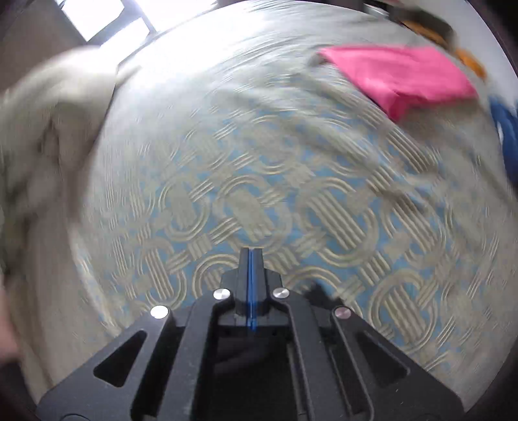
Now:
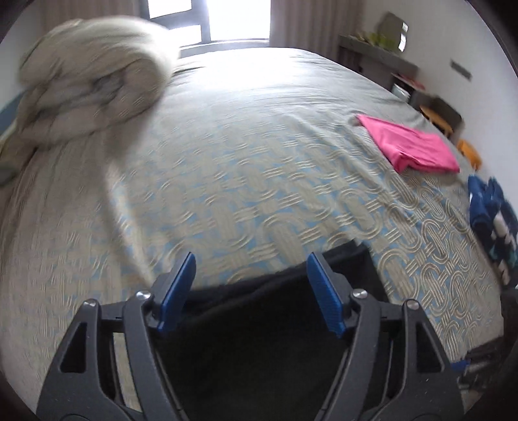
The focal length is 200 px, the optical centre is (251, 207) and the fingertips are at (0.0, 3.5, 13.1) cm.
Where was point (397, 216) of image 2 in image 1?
[403, 207]
